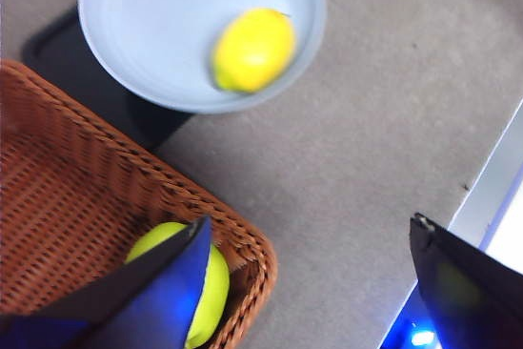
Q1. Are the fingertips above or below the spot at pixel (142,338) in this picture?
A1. Above.

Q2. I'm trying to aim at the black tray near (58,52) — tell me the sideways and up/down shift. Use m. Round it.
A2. 0.24m to the left, then 0.01m up.

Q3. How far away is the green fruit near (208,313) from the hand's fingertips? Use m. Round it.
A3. 0.06m.

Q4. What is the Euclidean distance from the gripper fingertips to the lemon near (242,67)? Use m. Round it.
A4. 0.27m.

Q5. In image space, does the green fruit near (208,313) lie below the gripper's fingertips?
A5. Yes.

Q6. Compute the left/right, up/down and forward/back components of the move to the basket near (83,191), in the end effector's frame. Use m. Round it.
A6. 0.19m to the left, then 0.10m down, then 0.21m forward.

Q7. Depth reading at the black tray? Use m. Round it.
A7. 0.42m.

